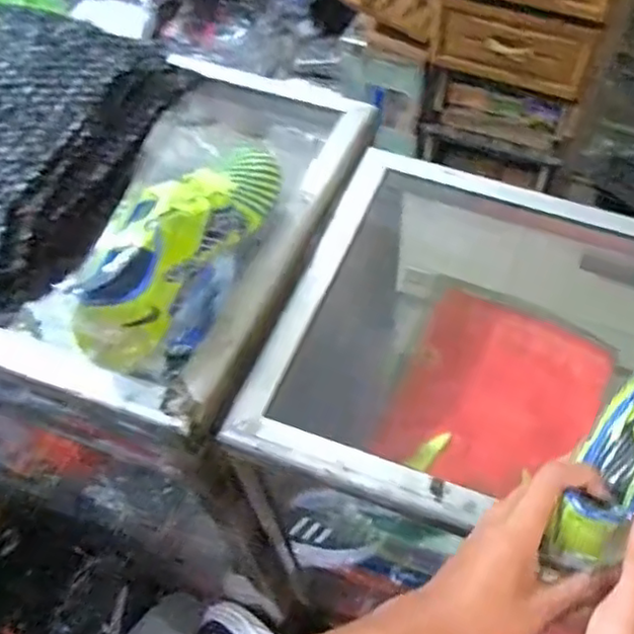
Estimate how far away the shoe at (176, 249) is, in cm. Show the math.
Edges: (257, 148), (82, 353)
Real size across the view ≈ 22.9 cm
Size in the image = √((257 - 82)² + (353 - 148)²) = 270 px
Focal length ≈ 650 px
Distance = focal length · real size / size in the image = 650 · 22.9 / 270 = 55.1 cm
